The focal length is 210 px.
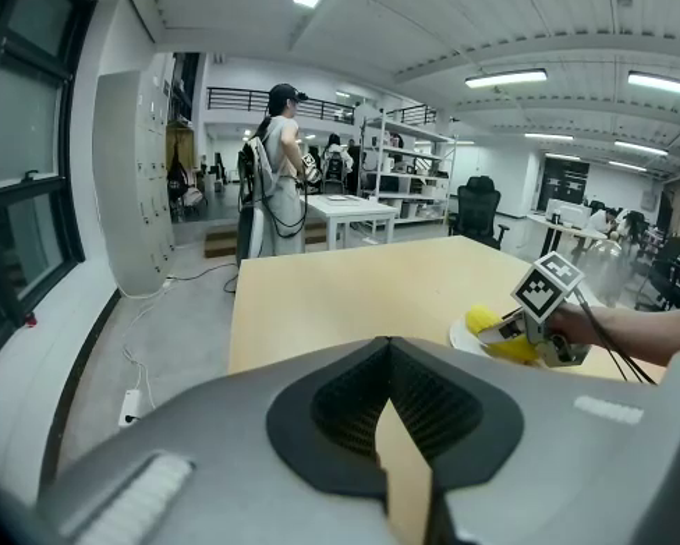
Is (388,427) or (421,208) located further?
(421,208)

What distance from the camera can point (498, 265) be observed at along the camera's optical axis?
0.640 meters

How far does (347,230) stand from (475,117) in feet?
15.094

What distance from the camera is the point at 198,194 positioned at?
2980mm

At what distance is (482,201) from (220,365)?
8.975 feet

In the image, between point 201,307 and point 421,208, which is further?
point 421,208

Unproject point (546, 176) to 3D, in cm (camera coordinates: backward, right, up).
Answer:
(-342.0, 534.7, 236.2)

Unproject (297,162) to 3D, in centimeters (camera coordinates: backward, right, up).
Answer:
(-125.0, -29.8, 69.8)

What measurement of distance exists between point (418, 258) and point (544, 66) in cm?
331.3

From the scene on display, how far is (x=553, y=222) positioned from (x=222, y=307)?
3.266m

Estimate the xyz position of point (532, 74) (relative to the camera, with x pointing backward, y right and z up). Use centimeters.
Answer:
(-102.4, 204.1, 214.4)

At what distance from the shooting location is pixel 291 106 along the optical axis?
1159 millimetres

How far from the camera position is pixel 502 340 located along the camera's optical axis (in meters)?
0.275

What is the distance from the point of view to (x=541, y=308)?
0.664 ft

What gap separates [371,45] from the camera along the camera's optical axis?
178.1 cm

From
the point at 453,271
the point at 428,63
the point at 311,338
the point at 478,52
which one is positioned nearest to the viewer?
the point at 311,338

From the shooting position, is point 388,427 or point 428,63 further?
point 428,63

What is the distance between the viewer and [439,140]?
125.32 inches

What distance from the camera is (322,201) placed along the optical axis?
1.585 metres

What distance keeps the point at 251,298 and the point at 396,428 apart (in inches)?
15.16

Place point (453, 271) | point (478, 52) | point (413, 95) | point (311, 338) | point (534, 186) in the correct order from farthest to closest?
point (534, 186) > point (413, 95) > point (478, 52) > point (453, 271) > point (311, 338)

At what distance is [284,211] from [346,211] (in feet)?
1.367

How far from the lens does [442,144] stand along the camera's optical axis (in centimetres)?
344.0
